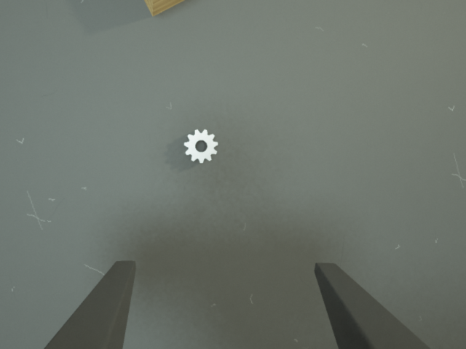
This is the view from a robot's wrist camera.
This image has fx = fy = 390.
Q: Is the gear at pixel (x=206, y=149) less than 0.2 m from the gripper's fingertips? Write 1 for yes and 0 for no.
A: 1
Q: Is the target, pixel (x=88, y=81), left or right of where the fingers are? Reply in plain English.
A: In this image, pixel (x=88, y=81) sits on the gripper's left.
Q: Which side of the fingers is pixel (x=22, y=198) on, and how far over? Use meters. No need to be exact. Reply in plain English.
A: Taken left-right from the claw, pixel (x=22, y=198) is located 0.13 m to the left.
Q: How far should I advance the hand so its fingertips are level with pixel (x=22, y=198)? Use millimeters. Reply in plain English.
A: Looking down the gripper's axis, the fingertips are behind pixel (x=22, y=198) by 128 mm.
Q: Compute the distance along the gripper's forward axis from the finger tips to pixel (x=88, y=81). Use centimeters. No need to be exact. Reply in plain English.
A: To be level with pixel (x=88, y=81), the gripper must still advance 16 cm.
